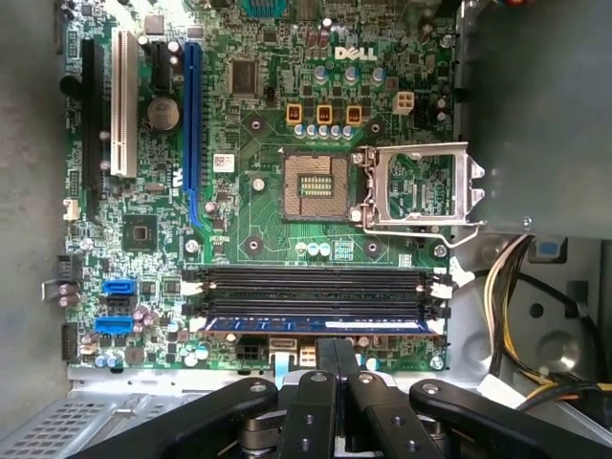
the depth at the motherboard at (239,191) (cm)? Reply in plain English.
The range from the camera to the motherboard at (239,191) is 24.0 cm.

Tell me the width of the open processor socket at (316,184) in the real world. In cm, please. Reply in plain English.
A gripper closing on the open processor socket at (316,184) needs an opening of about 4.0 cm.

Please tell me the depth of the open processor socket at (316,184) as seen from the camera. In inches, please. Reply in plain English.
The camera sees the open processor socket at (316,184) at a depth of 9.4 in.

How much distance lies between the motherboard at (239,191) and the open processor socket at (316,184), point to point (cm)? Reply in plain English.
A string stretched from the motherboard at (239,191) to the open processor socket at (316,184) would measure 4.9 cm.

